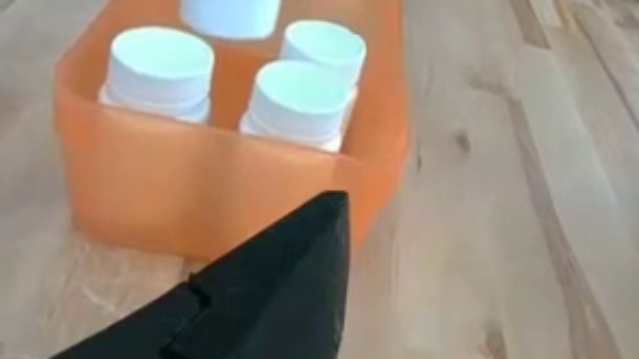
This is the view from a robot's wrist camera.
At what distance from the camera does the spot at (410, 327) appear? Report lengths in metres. ~0.289 metres
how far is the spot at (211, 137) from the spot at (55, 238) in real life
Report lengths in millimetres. ~82 millimetres
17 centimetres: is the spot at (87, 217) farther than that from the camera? yes
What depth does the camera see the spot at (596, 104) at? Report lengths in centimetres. ~48.7 centimetres
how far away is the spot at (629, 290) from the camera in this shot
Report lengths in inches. ~13.1 inches
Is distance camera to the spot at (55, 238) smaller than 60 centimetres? yes
